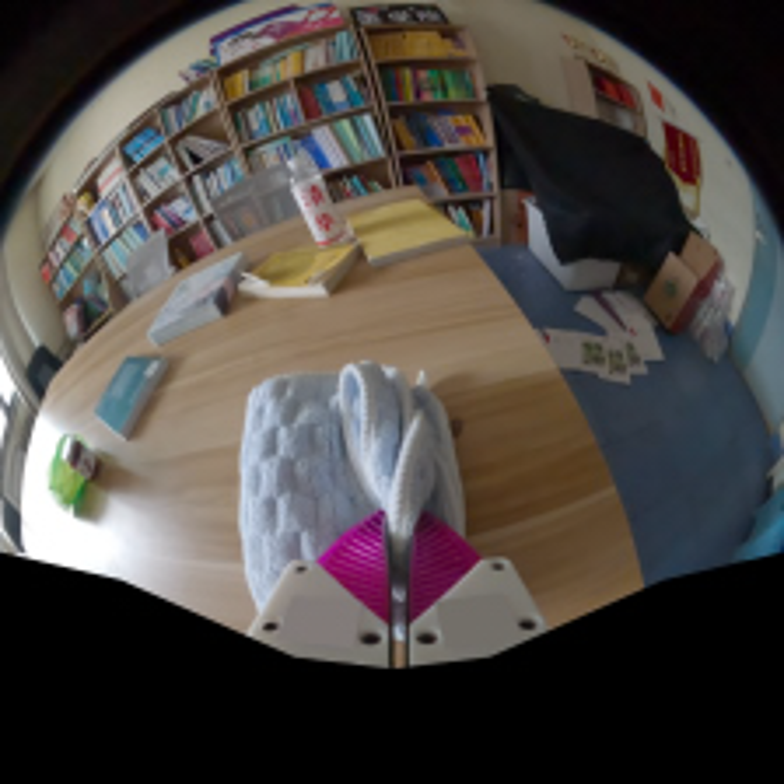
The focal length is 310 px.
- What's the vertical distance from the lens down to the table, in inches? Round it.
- about 10 inches
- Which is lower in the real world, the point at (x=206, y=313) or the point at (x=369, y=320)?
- the point at (x=369, y=320)
